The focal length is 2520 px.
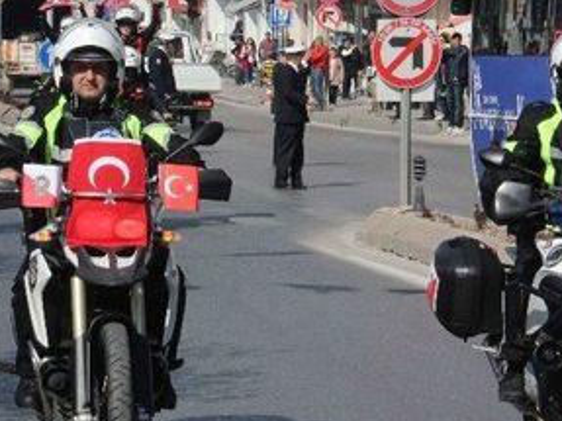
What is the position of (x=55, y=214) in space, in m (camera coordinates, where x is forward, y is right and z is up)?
(8.68, -0.78, -0.01)

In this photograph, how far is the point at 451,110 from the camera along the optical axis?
1838 inches

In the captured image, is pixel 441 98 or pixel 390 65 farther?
pixel 441 98

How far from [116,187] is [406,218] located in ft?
42.3

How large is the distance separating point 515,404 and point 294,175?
20.4 m

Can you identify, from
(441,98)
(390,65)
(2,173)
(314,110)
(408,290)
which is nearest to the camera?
(2,173)

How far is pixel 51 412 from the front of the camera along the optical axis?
8.97m

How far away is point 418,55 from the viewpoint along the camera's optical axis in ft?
72.7

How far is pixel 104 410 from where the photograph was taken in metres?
8.28

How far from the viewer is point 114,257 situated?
840cm

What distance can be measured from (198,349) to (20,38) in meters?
56.7

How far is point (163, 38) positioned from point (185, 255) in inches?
1246

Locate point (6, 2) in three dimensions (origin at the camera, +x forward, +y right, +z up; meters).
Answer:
(66.16, -7.23, 5.47)

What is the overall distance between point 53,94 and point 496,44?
15.9 metres

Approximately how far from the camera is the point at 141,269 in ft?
27.6

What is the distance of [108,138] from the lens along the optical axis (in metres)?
8.65

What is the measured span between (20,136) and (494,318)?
1.92m

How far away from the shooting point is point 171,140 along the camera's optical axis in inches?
360

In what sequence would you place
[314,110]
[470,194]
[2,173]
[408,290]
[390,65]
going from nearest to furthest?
1. [2,173]
2. [408,290]
3. [390,65]
4. [470,194]
5. [314,110]

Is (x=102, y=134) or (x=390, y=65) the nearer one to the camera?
(x=102, y=134)

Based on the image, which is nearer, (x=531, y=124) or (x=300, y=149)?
(x=531, y=124)

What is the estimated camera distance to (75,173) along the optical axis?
27.7ft

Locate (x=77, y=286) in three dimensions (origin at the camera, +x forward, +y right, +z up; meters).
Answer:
(8.47, -0.69, -0.26)
